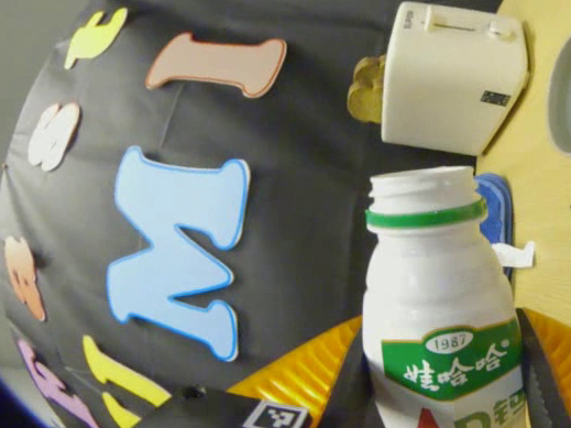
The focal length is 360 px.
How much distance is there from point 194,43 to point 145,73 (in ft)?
0.400

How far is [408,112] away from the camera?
1.097 ft

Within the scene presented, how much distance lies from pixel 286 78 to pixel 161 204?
310 millimetres

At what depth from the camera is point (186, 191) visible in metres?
0.565

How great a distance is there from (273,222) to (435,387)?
448 millimetres

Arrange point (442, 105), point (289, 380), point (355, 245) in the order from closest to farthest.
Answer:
point (289, 380)
point (442, 105)
point (355, 245)

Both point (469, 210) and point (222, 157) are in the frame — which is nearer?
point (469, 210)

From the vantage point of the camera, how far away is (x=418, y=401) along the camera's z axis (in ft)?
0.294

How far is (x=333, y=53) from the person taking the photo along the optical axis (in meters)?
0.475

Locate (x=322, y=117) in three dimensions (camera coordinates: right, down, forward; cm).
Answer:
(5.1, -16.2, 50.8)

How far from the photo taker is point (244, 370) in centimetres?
53.3

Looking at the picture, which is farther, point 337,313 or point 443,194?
point 337,313

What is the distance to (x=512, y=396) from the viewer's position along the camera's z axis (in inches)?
3.29

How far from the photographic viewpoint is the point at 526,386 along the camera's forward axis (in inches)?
3.24

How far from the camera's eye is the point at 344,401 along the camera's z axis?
3.34 inches

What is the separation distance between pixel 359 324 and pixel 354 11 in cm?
48.0

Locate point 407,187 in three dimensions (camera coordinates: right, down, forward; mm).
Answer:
(33, -8, 90)

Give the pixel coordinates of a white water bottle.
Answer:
[442, 338]
